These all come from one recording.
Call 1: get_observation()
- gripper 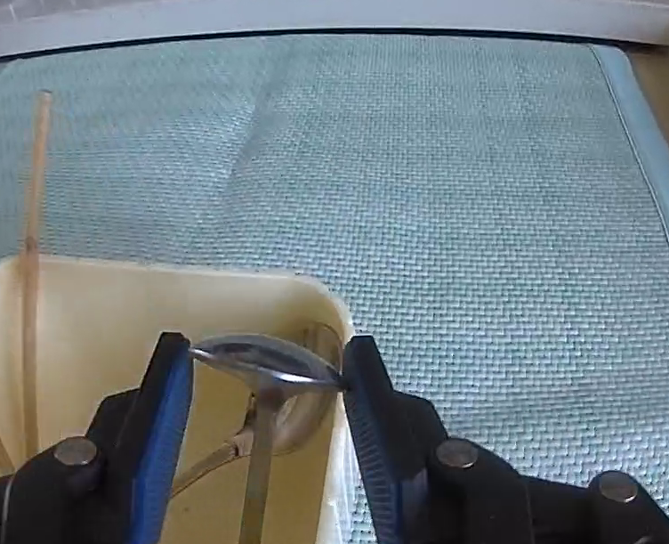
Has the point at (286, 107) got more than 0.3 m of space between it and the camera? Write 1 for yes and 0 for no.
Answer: 1
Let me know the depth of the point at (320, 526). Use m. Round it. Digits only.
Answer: 0.14
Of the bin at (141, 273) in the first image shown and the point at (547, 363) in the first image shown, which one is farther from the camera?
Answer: point at (547, 363) in the first image shown
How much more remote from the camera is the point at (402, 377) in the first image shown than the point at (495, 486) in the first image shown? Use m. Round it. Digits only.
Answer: 0.23
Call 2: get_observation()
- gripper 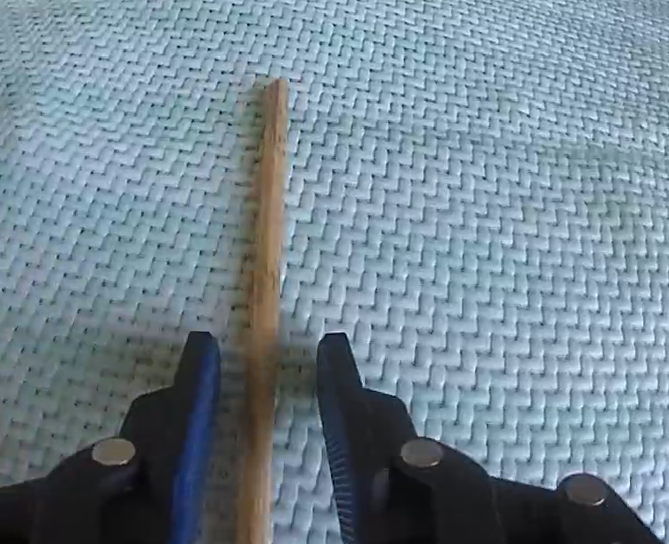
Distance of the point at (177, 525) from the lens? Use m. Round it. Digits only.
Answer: 0.07
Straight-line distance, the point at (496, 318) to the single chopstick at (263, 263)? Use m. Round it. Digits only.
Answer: 0.06
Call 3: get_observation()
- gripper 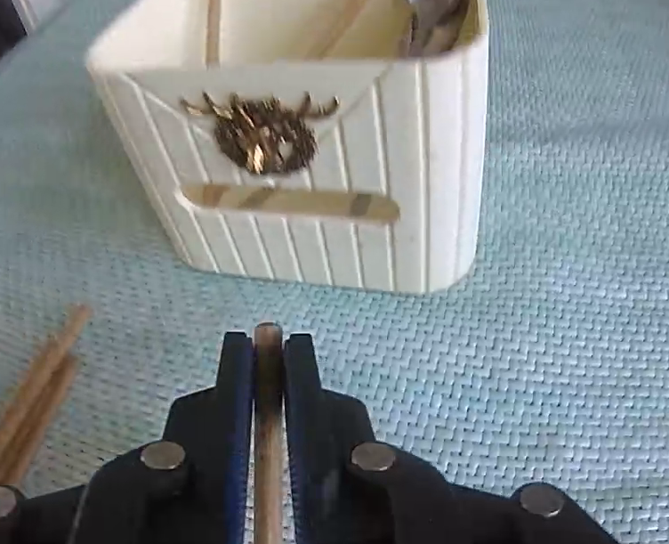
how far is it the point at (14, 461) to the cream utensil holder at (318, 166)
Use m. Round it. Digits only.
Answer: 0.20
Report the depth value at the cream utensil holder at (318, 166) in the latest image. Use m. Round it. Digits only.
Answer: 0.20
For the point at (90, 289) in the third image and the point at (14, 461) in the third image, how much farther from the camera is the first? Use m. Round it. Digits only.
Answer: 0.07
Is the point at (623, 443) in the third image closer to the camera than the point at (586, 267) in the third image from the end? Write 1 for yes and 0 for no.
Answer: 1
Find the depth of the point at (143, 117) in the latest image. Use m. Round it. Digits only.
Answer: 0.20
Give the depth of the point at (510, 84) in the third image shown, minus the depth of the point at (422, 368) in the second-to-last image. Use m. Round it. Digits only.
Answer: 0.22
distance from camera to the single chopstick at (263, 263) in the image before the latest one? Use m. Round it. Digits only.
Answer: 0.14
